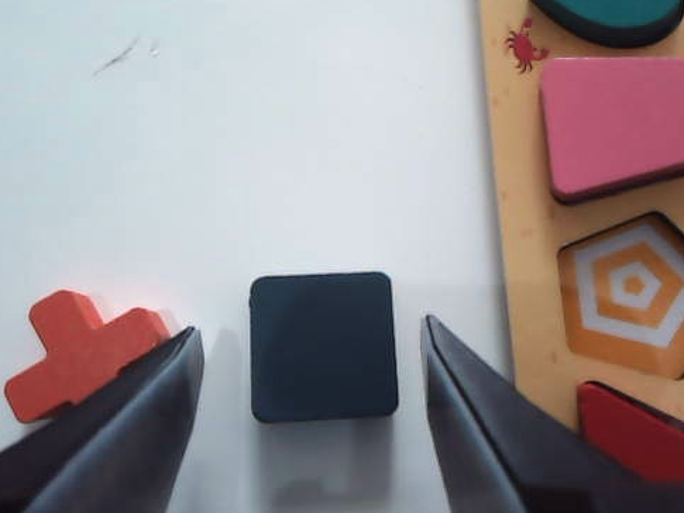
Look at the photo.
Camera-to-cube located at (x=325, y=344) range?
From where the picture was taken, the cube located at (x=325, y=344) is about 13.6 centimetres away.

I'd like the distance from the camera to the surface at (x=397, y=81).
The z-distance from the camera to the surface at (x=397, y=81) is 17.9 centimetres.

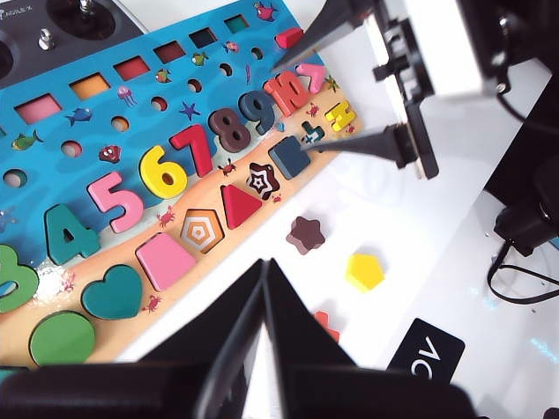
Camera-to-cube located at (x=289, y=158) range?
From where the picture was taken, the cube located at (x=289, y=158) is about 40.2 centimetres away.

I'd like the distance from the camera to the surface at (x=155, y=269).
The z-distance from the camera to the surface at (x=155, y=269) is 30.0 centimetres.

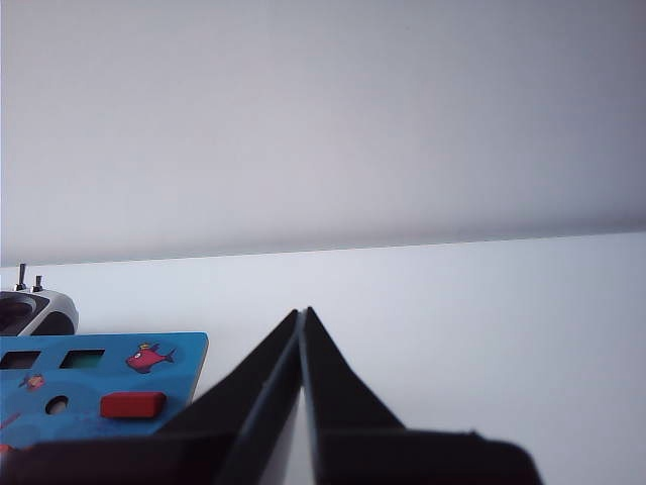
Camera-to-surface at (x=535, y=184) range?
From where the picture was taken, the surface at (x=535, y=184) is about 55.7 centimetres away.

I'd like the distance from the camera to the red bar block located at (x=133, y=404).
The z-distance from the camera to the red bar block located at (x=133, y=404) is 26.0 centimetres.

